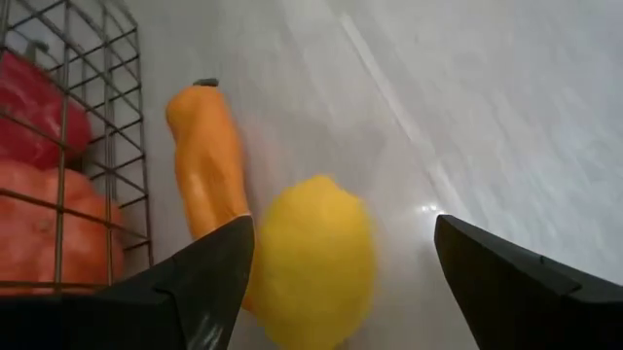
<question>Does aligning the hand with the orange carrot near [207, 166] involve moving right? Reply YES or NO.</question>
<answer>NO</answer>
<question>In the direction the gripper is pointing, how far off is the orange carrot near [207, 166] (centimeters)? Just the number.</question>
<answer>4.6</answer>
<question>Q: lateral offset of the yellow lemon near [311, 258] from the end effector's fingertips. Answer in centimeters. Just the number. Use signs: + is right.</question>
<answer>-1.2</answer>
